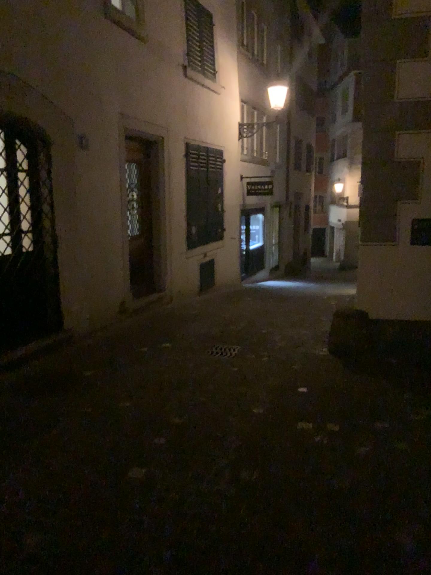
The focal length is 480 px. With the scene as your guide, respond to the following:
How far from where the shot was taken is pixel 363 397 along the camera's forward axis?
3.94 metres

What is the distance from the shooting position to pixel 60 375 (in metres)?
4.58

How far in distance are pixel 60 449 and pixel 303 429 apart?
166 cm

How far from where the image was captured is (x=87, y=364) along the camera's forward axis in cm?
492

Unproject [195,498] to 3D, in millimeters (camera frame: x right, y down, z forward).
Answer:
(-105, 1178, 2611)

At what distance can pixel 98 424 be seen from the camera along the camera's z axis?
354 centimetres

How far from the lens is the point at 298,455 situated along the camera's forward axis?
303cm

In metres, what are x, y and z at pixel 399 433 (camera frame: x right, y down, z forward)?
(1.26, 1.04, 3.28)

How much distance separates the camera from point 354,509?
8.03 feet

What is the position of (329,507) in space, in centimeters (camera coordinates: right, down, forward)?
(60, 117, 249)

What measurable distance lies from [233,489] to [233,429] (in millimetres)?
774

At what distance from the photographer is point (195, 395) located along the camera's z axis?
412 cm

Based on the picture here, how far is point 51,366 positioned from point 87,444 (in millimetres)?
1778

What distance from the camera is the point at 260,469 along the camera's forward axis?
2887 millimetres

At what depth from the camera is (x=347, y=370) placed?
4.59 meters
